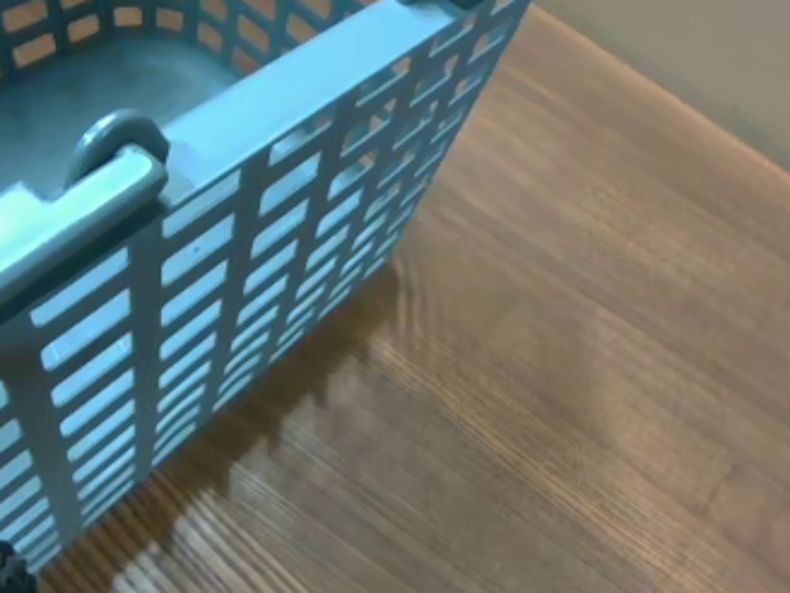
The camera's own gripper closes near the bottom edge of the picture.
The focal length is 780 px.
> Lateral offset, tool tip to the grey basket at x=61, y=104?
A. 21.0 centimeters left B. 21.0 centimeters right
A
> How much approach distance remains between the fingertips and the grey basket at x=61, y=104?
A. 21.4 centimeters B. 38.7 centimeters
B
